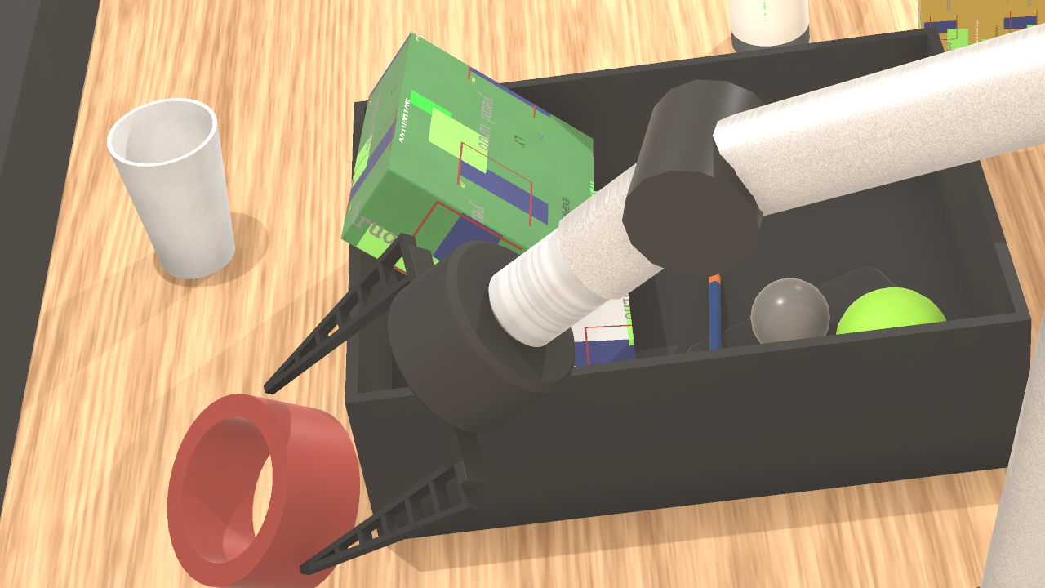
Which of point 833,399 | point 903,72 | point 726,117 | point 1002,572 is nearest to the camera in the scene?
point 903,72

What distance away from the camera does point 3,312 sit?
5.810ft

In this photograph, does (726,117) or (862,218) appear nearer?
(726,117)

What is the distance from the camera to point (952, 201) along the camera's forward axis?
1472 mm

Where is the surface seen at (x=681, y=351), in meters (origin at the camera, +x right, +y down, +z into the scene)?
(0.105, 0.038, 1.458)

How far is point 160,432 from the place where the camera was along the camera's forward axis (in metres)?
1.469

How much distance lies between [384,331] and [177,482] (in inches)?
12.35

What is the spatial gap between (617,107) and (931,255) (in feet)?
0.776

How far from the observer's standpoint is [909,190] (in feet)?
5.093

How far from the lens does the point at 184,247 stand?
5.126 ft

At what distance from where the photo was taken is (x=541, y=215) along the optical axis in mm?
1367

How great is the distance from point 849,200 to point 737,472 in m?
0.292

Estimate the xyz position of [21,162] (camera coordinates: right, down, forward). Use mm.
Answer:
(-426, -111, 1877)

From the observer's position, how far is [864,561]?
4.285ft

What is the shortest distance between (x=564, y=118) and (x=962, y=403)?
0.366 metres

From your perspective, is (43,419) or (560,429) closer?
(560,429)

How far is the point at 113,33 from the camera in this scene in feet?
6.049

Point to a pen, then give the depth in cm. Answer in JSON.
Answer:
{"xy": [714, 313], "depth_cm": 146.0}
